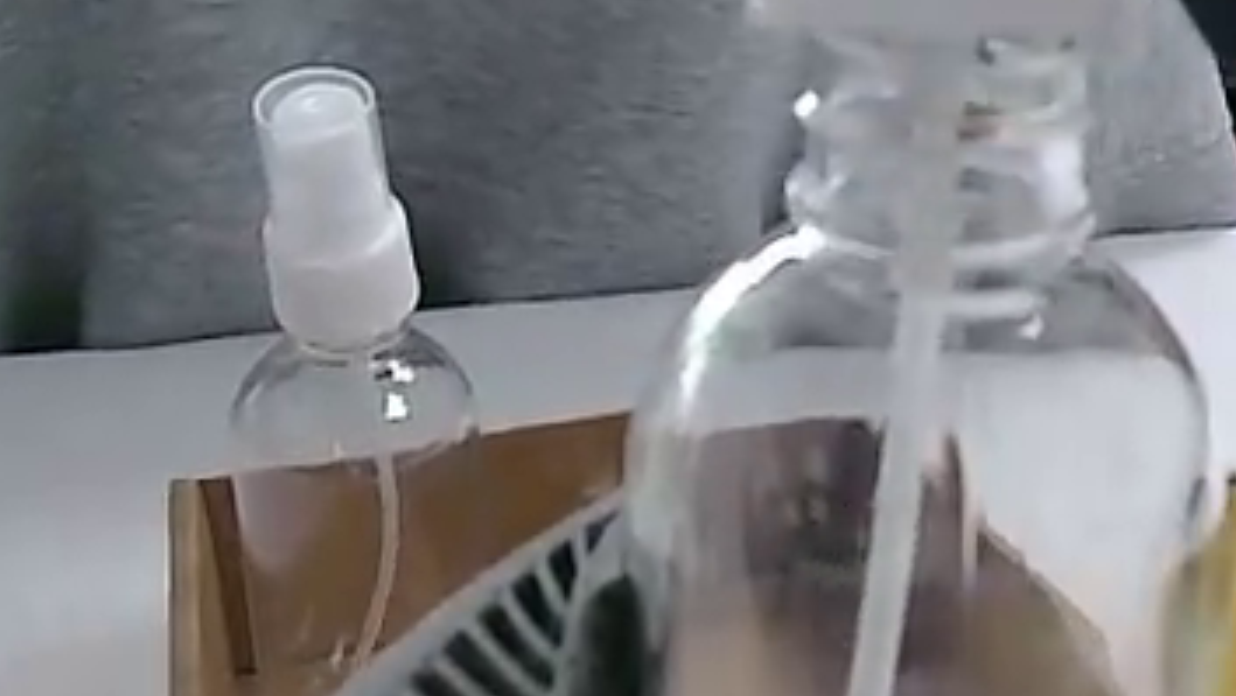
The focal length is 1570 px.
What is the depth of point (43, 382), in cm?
46.3
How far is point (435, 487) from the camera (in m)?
0.334
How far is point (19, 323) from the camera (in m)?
0.499
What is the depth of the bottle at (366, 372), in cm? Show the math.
Actual size ≈ 4.2 cm
Opposite edges: (250, 372), (460, 372)
Size in the image = 460 - 250 = 210 px
Depth = focal length * actual size / size in the image = 1570 * 4.2 / 210 = 31.4 cm
